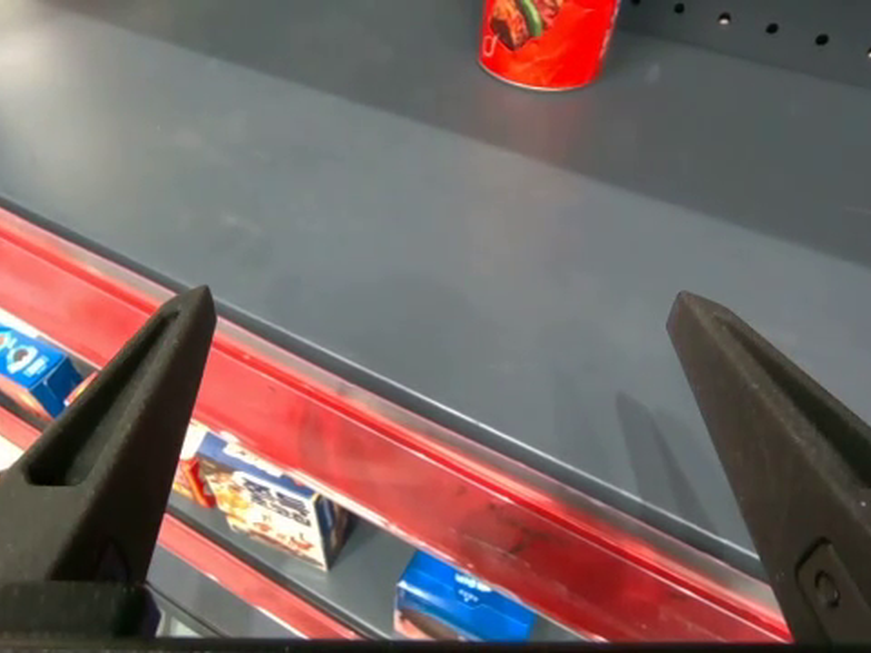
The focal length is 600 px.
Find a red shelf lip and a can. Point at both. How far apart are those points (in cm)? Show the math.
Red shelf lip: at (606, 574), depth ≈ 15.5 cm
Can: at (545, 37), depth ≈ 27.4 cm
Offset in the image plane ≈ 20.0 cm
Depth offset = 27.4 - 15.5 = 11.9 cm
Distance = sqrt(offset in the image plane^2 + depth offset^2) = sqrt(20.0^2 + 11.9^2) = 23.3 cm
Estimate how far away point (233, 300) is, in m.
0.19
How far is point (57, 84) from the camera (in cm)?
27.0
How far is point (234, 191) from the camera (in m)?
0.23
